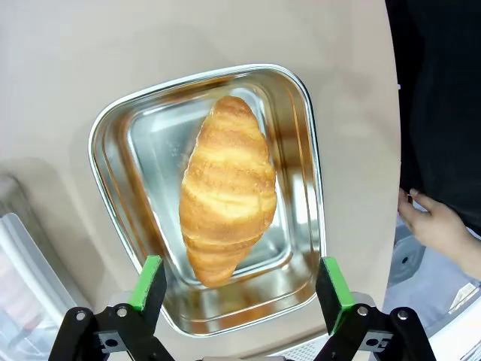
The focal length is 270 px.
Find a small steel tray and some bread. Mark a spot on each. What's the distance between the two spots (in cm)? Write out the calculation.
Small steel tray: pixel (158, 136), depth ≈ 18.6 cm
Bread: pixel (228, 189), depth ≈ 16.1 cm
Gap in the image plane ≈ 6.3 cm
Depth gap = 18.6 - 16.1 = 2.5 cm
Distance = √(gap in the image plane² + depth gap²) = √(6.3² + 2.5²) = 6.8 cm
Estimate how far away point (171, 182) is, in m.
0.201
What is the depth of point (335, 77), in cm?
20.0
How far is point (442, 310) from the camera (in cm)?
213.9
